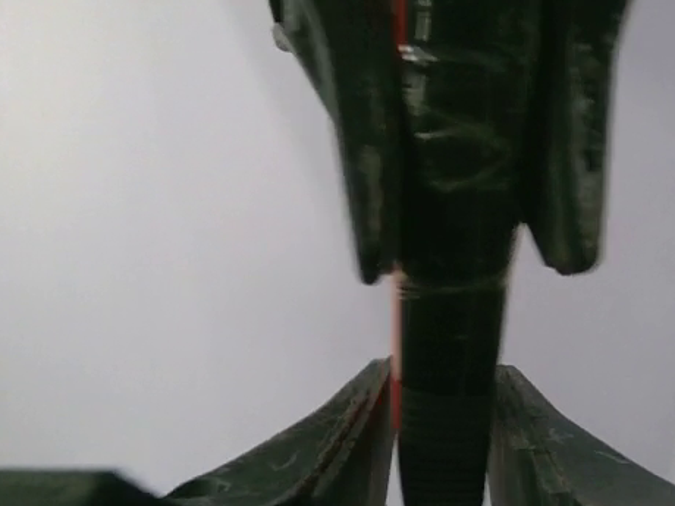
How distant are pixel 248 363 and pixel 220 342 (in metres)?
0.042

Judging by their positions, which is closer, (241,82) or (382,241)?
(382,241)

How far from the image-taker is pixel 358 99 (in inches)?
3.06

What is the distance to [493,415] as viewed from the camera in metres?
0.105

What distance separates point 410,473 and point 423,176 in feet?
0.194

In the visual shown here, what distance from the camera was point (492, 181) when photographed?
8.2cm

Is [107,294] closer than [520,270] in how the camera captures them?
No

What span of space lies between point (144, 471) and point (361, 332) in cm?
32.6

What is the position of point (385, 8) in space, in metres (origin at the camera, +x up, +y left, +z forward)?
(0.030, -0.006, 0.078)

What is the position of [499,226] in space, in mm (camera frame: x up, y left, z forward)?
(4, -22, 85)

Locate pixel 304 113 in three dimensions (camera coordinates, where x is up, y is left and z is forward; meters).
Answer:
(0.163, 0.034, 0.773)

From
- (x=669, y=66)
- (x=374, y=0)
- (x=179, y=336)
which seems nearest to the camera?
(x=374, y=0)

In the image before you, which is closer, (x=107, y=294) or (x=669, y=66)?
(x=669, y=66)

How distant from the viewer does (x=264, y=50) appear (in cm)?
78.2

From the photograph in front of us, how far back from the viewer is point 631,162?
0.701 m

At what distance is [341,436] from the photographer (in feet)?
0.301

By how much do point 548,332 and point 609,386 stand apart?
100 millimetres

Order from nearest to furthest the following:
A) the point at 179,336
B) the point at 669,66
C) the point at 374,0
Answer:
the point at 374,0
the point at 669,66
the point at 179,336

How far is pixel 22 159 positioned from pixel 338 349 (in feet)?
1.455

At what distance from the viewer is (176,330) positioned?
2.647 feet

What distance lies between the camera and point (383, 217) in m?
0.078

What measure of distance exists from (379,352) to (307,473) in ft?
2.263

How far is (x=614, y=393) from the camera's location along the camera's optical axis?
2.322 ft
